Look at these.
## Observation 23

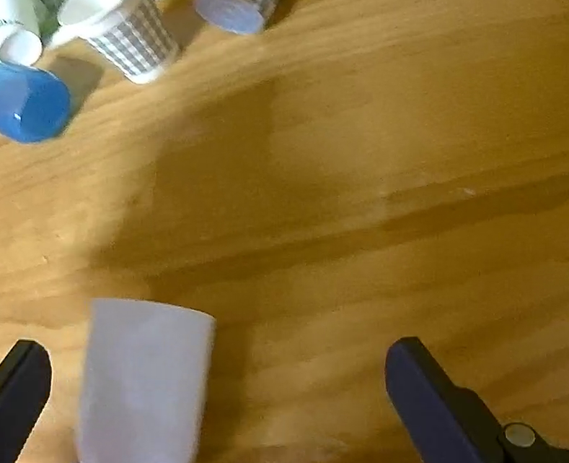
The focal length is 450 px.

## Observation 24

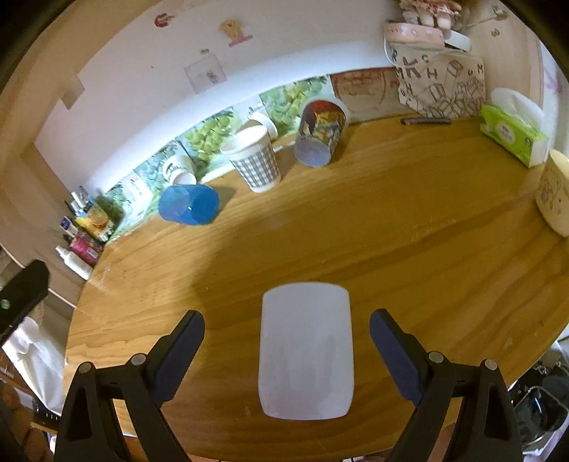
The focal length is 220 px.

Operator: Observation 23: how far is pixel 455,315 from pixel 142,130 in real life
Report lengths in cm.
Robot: 24.5 cm
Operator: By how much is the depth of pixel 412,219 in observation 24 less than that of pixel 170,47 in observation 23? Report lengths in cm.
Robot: 11.7 cm
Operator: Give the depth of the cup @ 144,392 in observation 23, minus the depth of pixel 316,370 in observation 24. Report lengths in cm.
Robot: 7.6 cm
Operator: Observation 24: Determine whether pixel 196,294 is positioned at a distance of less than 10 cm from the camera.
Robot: no
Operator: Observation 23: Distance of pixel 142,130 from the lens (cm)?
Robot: 31.1 cm
